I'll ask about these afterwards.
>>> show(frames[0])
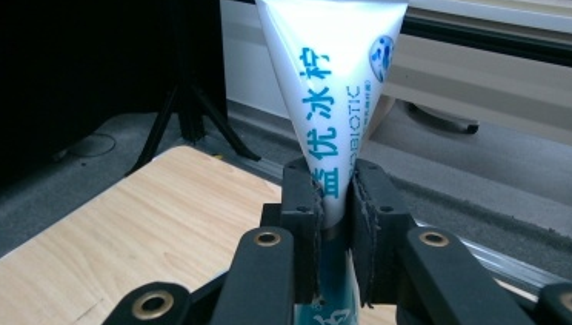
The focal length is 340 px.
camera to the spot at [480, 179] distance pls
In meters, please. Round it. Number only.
1.5

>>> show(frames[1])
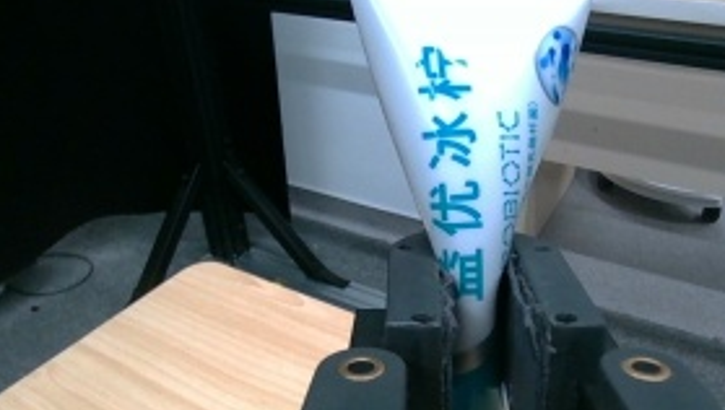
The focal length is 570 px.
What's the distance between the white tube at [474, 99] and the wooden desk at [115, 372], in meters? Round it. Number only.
0.4

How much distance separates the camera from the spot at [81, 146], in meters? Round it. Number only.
1.4

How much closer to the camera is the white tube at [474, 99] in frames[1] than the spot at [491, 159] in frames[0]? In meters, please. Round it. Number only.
1.5

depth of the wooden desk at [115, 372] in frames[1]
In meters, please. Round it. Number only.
0.4

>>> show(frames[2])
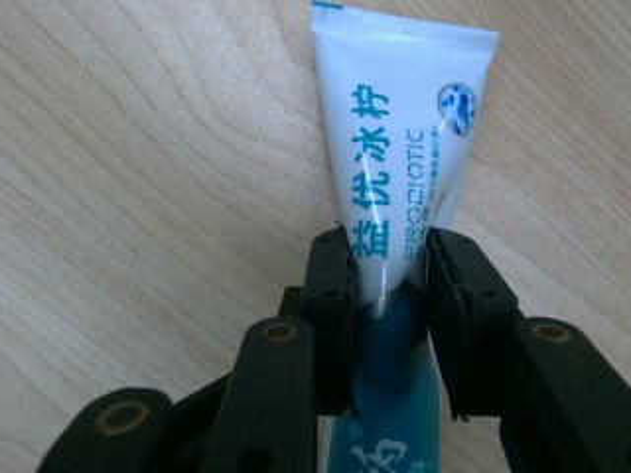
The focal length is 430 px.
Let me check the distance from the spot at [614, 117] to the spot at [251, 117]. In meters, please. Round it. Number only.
0.1

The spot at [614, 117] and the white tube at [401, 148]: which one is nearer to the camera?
white tube at [401, 148]

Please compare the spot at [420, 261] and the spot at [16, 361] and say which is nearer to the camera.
spot at [420, 261]

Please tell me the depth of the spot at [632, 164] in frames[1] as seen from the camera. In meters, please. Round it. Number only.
1.2

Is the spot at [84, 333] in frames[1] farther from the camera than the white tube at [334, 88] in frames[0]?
yes

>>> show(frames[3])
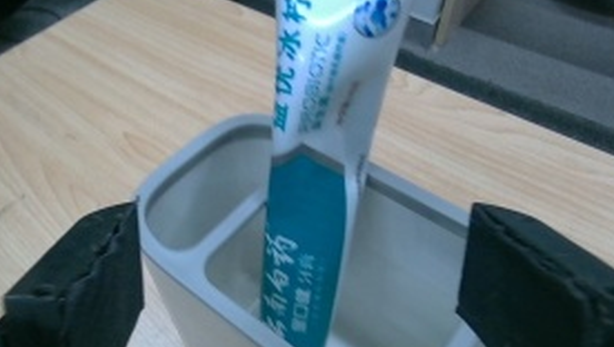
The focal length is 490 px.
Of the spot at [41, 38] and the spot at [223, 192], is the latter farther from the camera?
no

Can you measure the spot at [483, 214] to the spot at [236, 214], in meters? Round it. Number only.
0.1

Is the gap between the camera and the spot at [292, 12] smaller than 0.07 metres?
no

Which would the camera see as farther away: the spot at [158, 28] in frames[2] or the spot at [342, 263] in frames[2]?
spot at [158, 28] in frames[2]

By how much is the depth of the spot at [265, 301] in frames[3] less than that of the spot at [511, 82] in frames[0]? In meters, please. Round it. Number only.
0.9

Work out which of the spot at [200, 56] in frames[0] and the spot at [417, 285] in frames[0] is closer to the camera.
spot at [417, 285] in frames[0]

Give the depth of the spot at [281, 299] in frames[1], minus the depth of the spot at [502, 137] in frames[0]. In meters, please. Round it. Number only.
-1.2

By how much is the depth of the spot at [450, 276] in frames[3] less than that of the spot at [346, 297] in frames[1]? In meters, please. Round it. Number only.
1.3

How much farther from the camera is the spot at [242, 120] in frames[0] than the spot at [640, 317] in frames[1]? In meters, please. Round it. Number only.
0.5

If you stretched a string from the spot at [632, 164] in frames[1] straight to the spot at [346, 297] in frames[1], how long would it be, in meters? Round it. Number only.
0.8

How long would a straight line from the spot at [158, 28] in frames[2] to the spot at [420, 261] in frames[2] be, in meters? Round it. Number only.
0.1

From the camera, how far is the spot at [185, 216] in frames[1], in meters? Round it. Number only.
1.4

